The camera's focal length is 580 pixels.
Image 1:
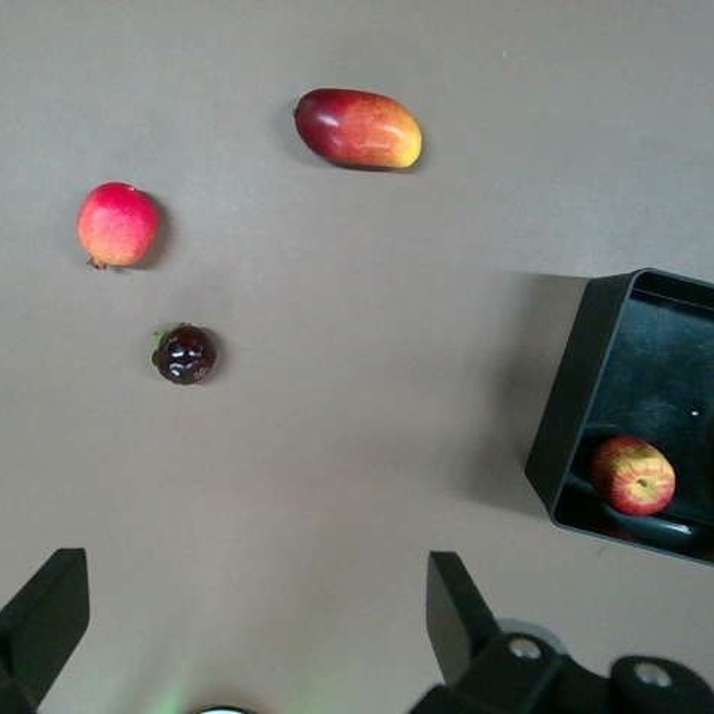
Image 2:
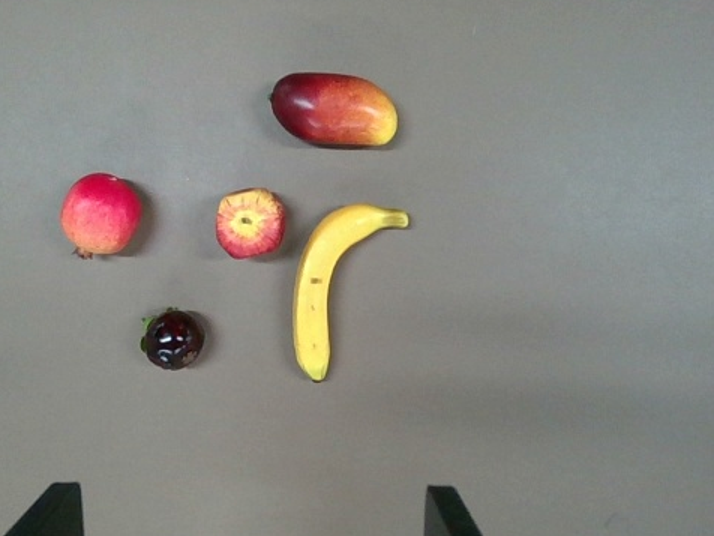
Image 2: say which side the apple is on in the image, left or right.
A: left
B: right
A

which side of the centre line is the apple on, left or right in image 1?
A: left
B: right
B

